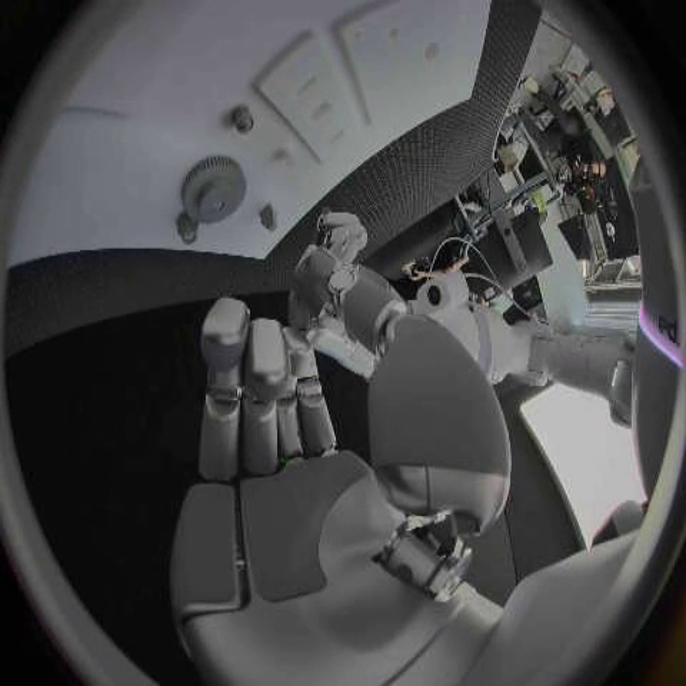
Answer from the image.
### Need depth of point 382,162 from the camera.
231 millimeters.

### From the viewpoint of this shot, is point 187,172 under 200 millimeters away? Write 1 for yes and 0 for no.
1

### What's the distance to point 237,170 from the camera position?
127 millimeters.

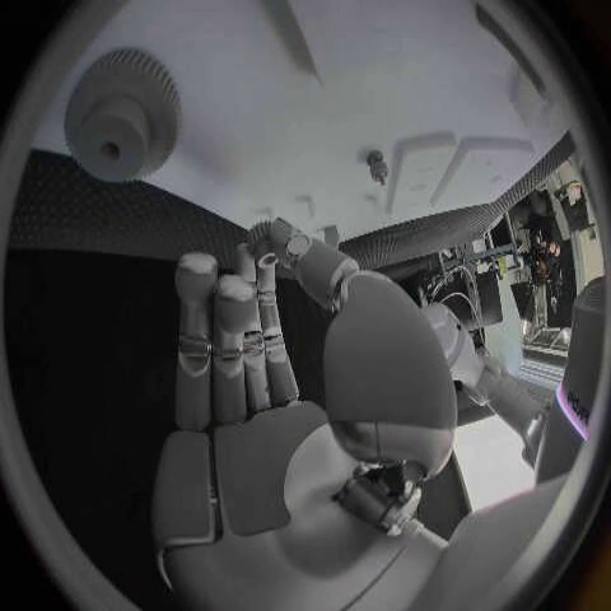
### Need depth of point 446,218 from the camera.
236 millimeters.

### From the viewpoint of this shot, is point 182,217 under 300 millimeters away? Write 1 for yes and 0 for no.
1

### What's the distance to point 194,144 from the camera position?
70 millimeters.

